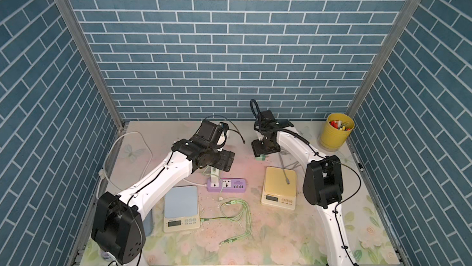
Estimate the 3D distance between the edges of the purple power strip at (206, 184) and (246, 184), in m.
0.165
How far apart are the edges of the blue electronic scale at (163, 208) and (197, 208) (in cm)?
13.0
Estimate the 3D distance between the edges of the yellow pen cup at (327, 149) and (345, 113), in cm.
17.4
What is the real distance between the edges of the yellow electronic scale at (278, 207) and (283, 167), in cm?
17.3
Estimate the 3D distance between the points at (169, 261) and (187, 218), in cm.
15.5
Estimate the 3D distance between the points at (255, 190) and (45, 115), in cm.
79.0
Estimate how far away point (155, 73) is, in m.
1.046
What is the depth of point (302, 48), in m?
0.955
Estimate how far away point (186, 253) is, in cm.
82.9
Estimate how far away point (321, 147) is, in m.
1.130
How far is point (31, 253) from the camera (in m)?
0.691
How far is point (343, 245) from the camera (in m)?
0.654
